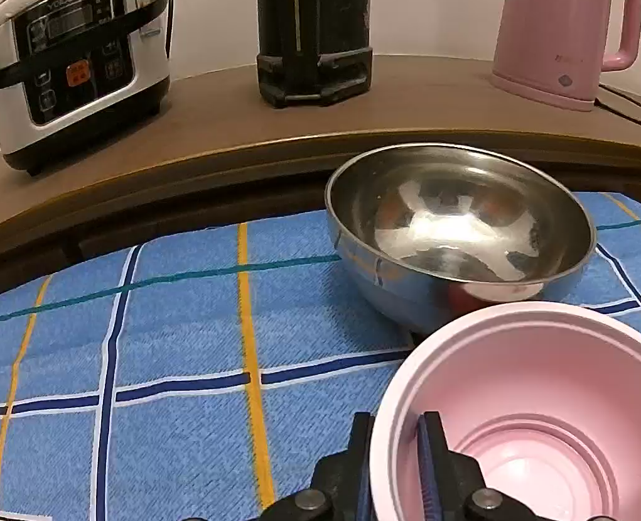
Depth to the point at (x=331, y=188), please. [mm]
The point at (x=331, y=188) sits about 176 mm away.

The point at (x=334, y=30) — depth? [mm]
Approximately 299 mm.

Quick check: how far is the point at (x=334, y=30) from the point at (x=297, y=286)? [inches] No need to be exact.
About 9 in apart.

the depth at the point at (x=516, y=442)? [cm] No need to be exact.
That's 13 cm.

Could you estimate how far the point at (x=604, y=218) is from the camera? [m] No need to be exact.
That's 0.26 m.

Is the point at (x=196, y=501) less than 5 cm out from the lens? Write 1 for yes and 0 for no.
0

